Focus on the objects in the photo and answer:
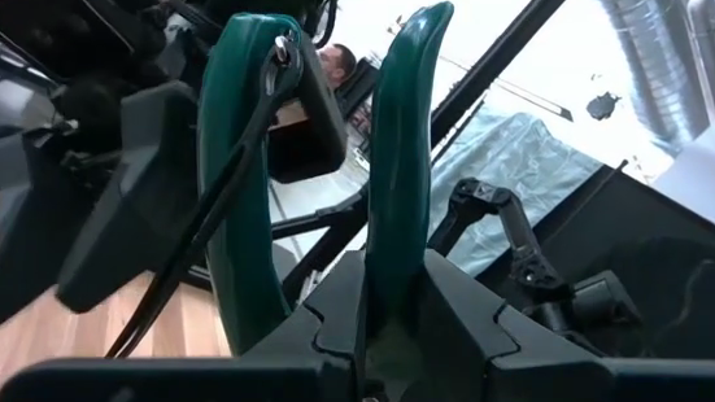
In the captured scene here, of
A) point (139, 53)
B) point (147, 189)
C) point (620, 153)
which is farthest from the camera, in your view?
point (620, 153)

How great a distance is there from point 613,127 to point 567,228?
2.039 meters

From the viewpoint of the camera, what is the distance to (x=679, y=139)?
128.38 inches

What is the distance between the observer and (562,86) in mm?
3509

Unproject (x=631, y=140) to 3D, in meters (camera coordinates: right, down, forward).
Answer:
(2.204, -0.486, 3.404)

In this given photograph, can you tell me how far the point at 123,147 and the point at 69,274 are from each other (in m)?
0.052

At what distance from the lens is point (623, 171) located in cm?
190.3

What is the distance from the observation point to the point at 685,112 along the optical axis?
313.9cm

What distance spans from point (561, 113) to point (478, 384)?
13.064 feet

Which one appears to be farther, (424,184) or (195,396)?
(424,184)

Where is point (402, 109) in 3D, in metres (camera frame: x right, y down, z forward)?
(0.009, -0.018, 0.085)

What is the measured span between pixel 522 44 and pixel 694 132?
3449 millimetres

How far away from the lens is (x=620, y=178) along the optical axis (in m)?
1.886

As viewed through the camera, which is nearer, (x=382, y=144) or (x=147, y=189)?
(x=382, y=144)

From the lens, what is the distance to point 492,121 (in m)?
2.570

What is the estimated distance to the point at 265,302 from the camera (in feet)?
0.311

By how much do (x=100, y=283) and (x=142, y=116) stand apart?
2.46 inches

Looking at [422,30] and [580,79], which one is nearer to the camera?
[422,30]

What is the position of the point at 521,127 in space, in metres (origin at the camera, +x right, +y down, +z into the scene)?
(0.928, -0.417, 2.402)

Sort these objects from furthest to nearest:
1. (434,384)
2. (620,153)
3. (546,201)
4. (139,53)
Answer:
(620,153)
(546,201)
(139,53)
(434,384)

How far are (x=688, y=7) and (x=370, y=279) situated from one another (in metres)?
3.019

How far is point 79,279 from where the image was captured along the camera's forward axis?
0.124 m

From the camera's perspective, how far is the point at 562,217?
6.621 ft
